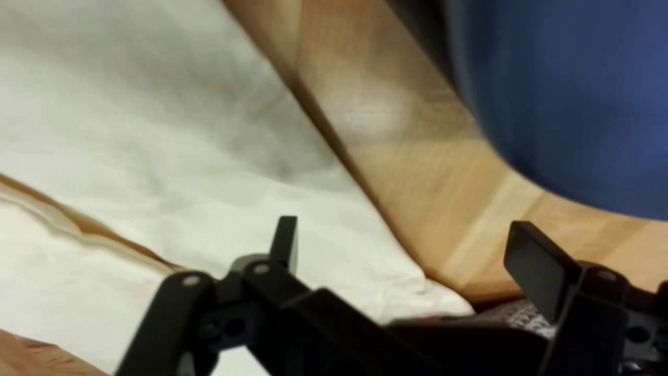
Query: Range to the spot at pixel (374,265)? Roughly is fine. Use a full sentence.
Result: The spot at pixel (374,265) appears at a camera distance of 9 in.
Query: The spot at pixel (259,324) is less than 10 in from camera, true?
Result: yes
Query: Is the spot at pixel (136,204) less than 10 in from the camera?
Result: yes
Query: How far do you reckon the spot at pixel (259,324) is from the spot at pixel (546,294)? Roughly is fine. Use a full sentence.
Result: The spot at pixel (259,324) and the spot at pixel (546,294) are 4 in apart.
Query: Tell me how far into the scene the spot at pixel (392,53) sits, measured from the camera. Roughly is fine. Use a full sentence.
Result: The spot at pixel (392,53) appears at a camera distance of 6 in.
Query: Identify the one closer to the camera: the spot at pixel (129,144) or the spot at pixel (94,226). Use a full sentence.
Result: Between the spot at pixel (129,144) and the spot at pixel (94,226), the lens is nearest to the spot at pixel (129,144).
